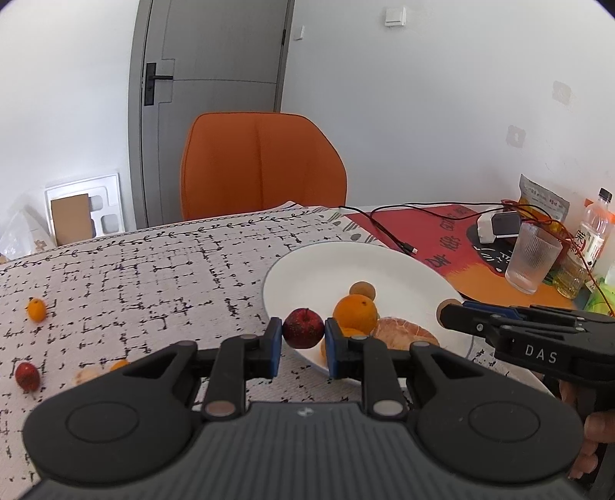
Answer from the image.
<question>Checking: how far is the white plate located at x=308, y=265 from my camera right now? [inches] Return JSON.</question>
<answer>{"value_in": 12.2}</answer>
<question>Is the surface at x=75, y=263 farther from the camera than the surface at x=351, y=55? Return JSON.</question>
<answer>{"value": false}</answer>
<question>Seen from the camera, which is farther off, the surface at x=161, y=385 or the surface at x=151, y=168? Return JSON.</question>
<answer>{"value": "surface at x=151, y=168"}</answer>
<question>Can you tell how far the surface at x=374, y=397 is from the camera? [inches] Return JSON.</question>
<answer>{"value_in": 2.5}</answer>
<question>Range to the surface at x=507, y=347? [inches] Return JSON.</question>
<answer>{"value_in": 4.7}</answer>
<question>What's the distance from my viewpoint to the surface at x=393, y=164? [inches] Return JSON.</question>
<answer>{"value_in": 38.8}</answer>
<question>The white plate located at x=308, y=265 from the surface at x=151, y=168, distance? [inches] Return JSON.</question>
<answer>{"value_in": 56.0}</answer>
